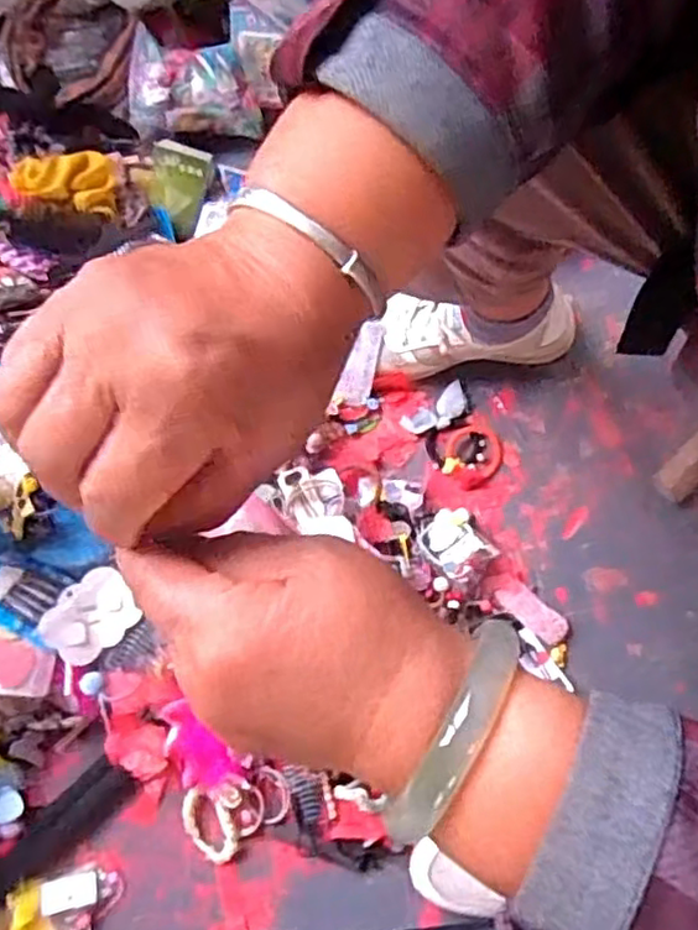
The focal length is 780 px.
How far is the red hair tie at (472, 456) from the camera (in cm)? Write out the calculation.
Endpoints: (472, 423), (472, 489)
Real size ≈ 6.6 cm
Size in the image = 489 − 423 = 66 px
Depth = focal length × real size / size in the image = 780 × 6.6 / 66 = 78.0 cm
